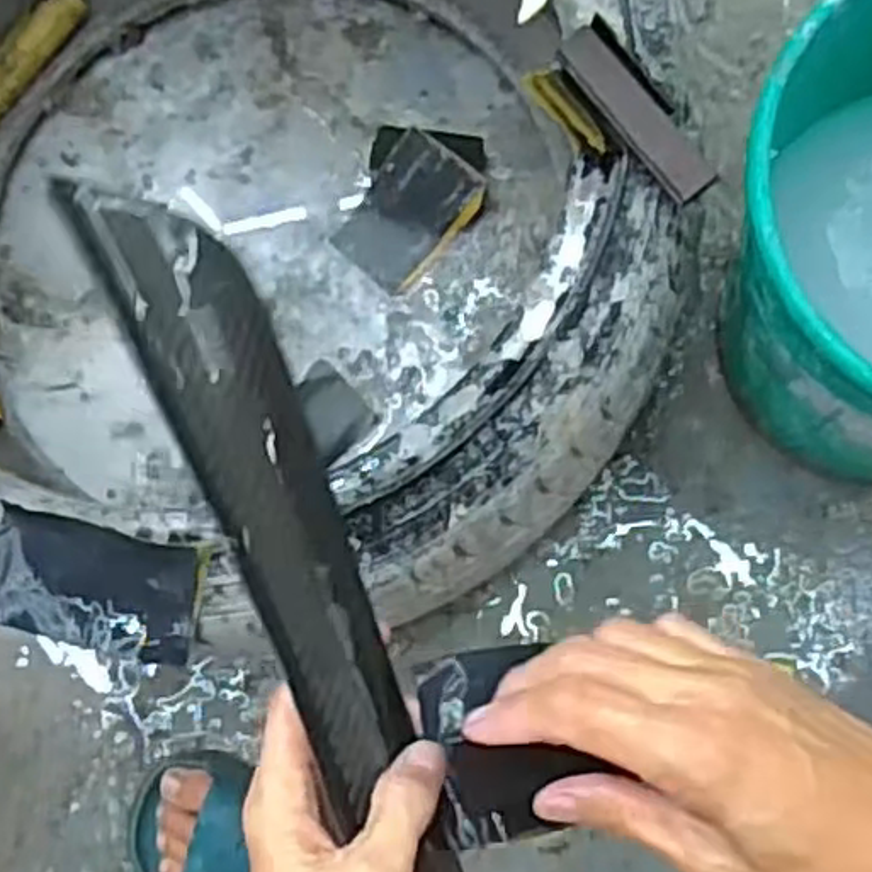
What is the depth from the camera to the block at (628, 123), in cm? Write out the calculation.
Edge pixels: (571, 34), (699, 196)
True size across the line of sight ~ 11.1 cm
Size in the image = sqrt((699 - 571)**2 + (196 - 34)**2) = 206 px
Focal length ~ 1060 px
Depth = focal length * true size / size in the image = 1060 * 11.1 / 206 = 57.1 cm
